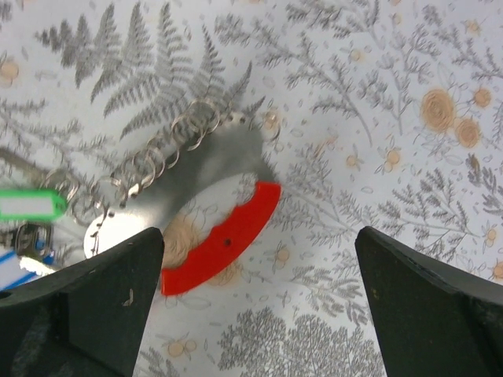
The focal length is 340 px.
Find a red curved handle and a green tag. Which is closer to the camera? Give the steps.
Red curved handle: at (233, 235), depth ≈ 25.8 cm
Green tag: at (1, 204), depth ≈ 21.6 cm
Comparison: 21.6 < 25.8
Closer: green tag
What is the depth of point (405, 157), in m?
0.304
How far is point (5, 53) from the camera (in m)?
0.215
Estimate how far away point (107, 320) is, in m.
0.096
